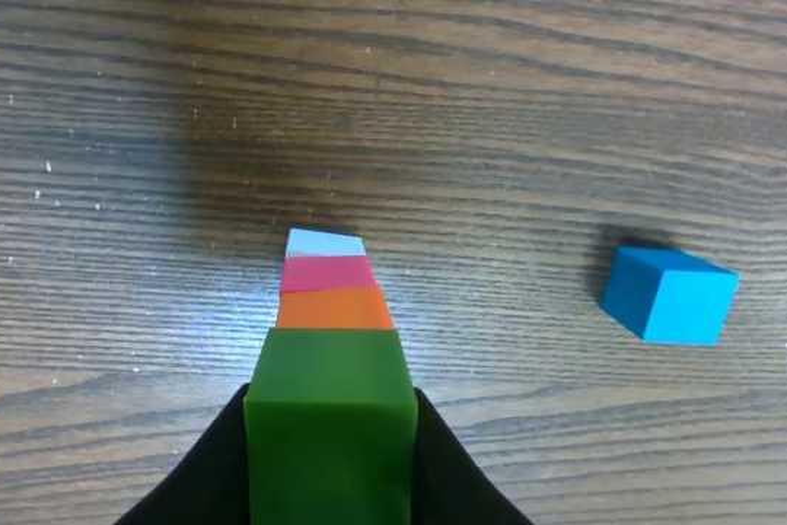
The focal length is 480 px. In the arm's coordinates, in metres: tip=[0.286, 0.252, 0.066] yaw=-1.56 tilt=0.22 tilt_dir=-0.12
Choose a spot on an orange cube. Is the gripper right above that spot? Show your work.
Orange cube: at (331, 308)
Going straight down, the gripper lands at: (330, 414)
Gap right in the picture ≈ 0.000 m
Gap up in the picture ≈ 0.019 m
Picture right, in the arm's axes = (cos(yaw), sin(yaw)) = (cos(-1.56), sin(-1.56)) = (0.011, -1.000)
Picture up, in the arm's axes = (-sin(yaw), cos(yaw)) = (1.000, 0.011)
Move = gap right × picture right + gap up × picture up = 0.000 × (0.011, -1.000) + 0.019 × (1.000, 0.011) = (0.019, 0.000) m
New position = tip + move = (0.286, 0.252) + (0.019, 0.000) = (0.305, 0.252) m
Length of the move = √(0.019² + 0.000²) = 0.019 m
Lined up (within 0.02 m)? 0.019 < 0.02, so yes
